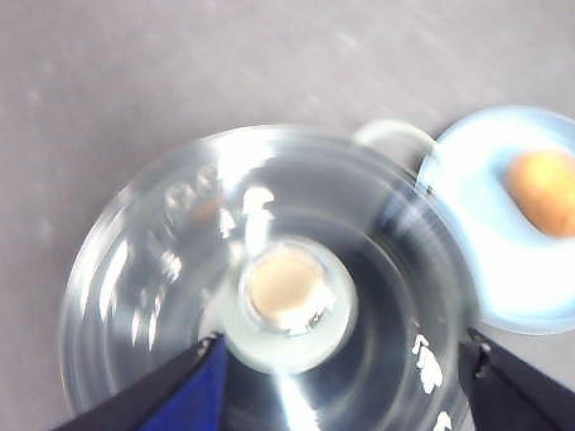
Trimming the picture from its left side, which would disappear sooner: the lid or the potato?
the lid
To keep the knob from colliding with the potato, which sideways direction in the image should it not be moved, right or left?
right
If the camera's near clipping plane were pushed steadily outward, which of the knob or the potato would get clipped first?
the knob
